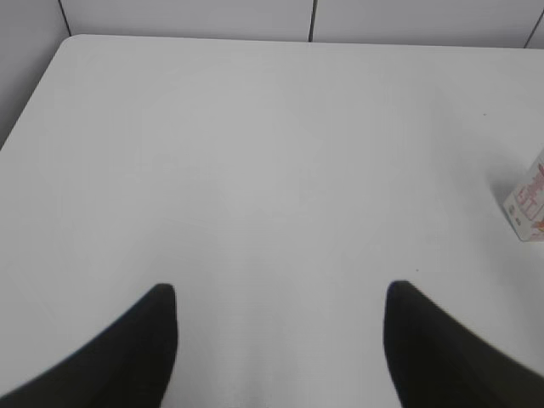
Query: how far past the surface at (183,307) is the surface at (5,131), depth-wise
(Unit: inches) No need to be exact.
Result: 7
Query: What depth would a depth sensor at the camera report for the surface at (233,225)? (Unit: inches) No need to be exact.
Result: 17
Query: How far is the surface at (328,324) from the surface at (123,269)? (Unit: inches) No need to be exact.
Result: 7
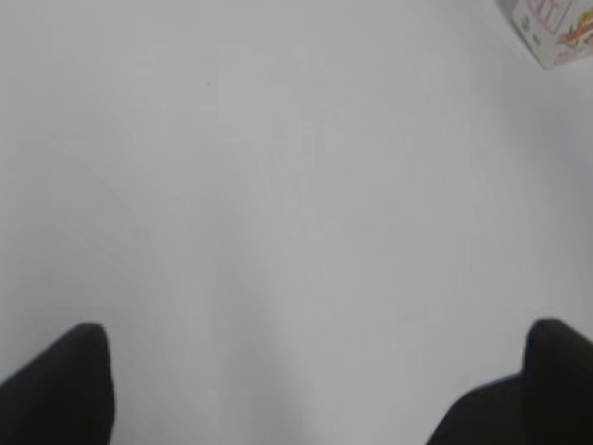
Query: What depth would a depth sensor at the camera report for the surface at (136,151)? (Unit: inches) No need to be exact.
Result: 15
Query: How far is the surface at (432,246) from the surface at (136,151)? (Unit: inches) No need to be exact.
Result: 7
